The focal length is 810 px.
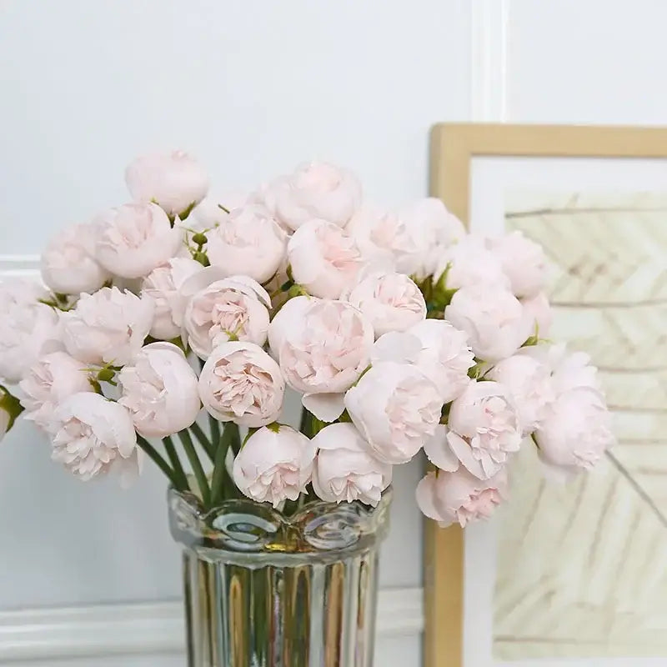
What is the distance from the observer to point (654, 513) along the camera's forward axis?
2.87 feet

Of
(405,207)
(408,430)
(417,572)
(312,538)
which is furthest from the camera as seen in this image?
(417,572)

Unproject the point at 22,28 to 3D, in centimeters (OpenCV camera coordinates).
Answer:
(-31, -30, 80)

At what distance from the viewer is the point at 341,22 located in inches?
33.0

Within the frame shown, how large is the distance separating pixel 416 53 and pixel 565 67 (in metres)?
0.17

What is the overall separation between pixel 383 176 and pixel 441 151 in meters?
0.07

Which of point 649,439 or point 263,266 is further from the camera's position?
point 649,439

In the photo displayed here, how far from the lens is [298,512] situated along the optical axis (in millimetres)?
614

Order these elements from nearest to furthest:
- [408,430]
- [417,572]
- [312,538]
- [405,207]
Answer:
[408,430] < [312,538] < [405,207] < [417,572]

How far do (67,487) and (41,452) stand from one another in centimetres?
4

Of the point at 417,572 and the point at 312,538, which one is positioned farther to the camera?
the point at 417,572

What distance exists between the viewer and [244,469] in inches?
21.6

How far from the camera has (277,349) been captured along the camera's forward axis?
54cm

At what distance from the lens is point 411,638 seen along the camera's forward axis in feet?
2.85

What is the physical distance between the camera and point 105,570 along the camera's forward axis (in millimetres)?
835

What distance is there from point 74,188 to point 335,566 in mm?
455

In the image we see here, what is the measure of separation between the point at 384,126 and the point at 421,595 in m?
0.50

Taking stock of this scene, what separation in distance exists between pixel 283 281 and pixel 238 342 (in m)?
0.11

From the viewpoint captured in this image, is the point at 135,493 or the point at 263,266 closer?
the point at 263,266

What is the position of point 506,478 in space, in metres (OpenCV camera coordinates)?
(0.14, 0.12, 0.66)

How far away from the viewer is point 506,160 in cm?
85

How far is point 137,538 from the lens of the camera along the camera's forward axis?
84 cm

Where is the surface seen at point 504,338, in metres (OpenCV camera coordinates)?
(0.13, 0.00, 0.60)
